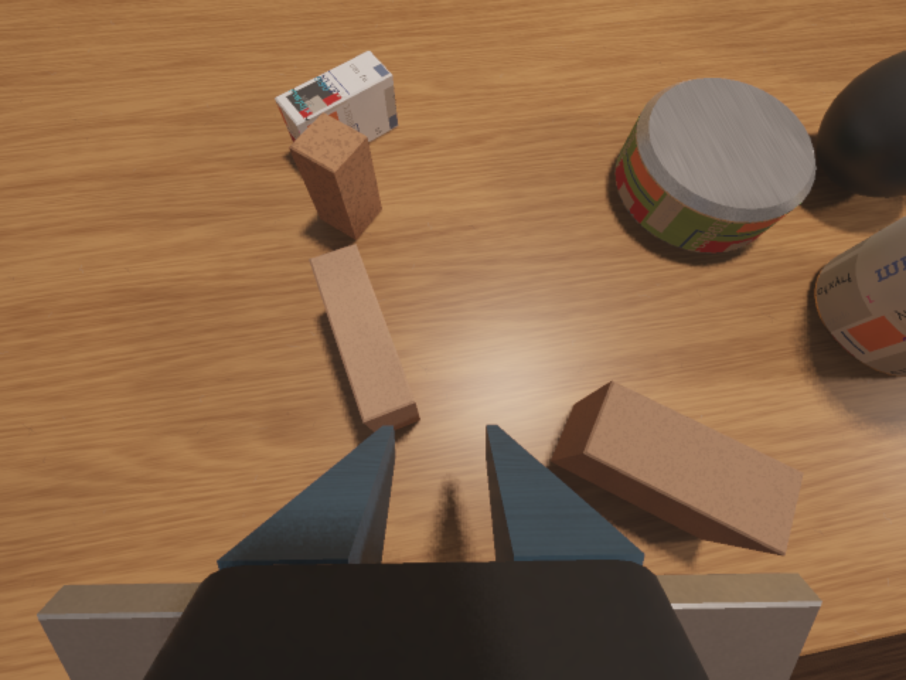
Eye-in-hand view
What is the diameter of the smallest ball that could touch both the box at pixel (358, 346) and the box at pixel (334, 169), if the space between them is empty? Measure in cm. 2.9
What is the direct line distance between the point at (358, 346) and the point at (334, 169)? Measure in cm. 7.3
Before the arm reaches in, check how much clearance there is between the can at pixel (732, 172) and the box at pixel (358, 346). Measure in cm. 13.7
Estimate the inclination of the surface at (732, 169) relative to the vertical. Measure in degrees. 90
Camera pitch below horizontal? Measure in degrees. 71
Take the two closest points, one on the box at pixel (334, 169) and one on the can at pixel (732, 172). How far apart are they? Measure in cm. 12.4
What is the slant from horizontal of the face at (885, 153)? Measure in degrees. 79
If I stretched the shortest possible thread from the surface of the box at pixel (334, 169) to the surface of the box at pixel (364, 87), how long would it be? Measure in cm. 1.9
